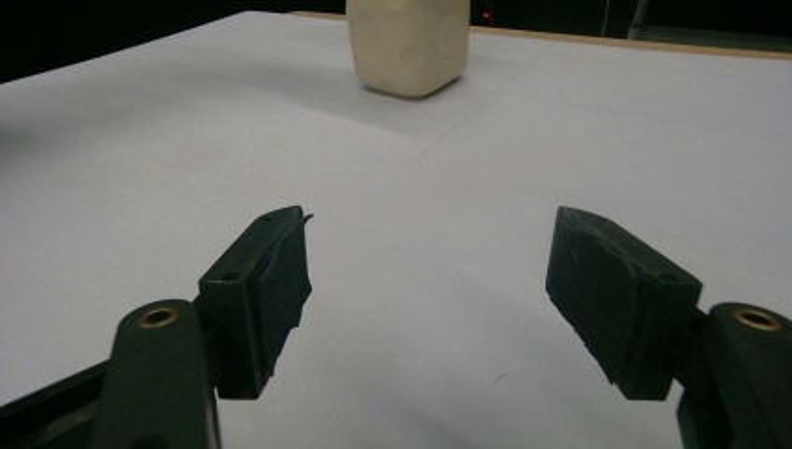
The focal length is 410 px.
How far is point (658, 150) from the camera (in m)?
0.25
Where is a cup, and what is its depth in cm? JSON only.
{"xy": [408, 45], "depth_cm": 29.9}
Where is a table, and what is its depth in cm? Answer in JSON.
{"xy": [421, 169], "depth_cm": 25.1}
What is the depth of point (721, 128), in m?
0.26
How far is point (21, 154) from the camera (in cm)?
31.1
